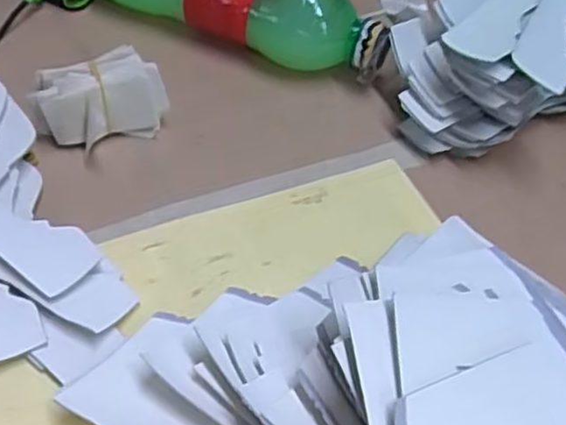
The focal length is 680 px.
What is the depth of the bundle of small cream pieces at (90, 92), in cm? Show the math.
Opposite edges: (34, 123), (164, 84)
True span ≈ 8.0 cm
Span in the image = √((164 - 34)² + (123 - 84)²) = 136 px
Distance from the camera = focal length · true span / span in the image = 680 · 8.0 / 136 = 40.0 cm
